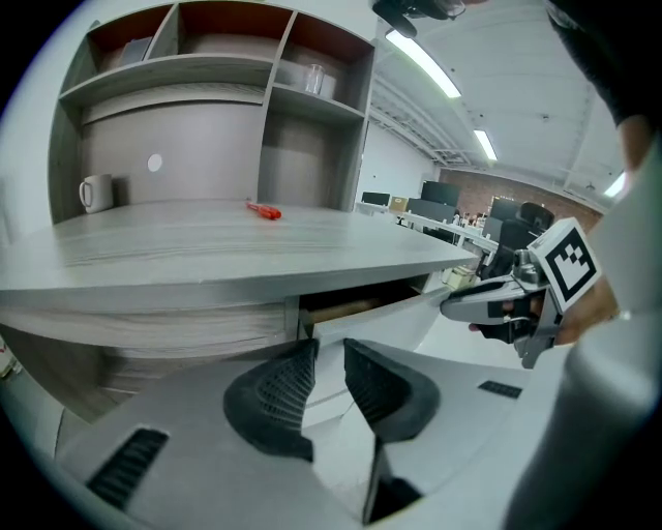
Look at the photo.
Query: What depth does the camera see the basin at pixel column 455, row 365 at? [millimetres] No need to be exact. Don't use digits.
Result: No basin in this image.
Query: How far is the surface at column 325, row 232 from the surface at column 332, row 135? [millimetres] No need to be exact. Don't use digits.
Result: Four hundred seventy-eight millimetres.
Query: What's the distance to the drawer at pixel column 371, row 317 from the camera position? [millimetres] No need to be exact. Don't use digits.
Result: One hundred twenty-one millimetres.
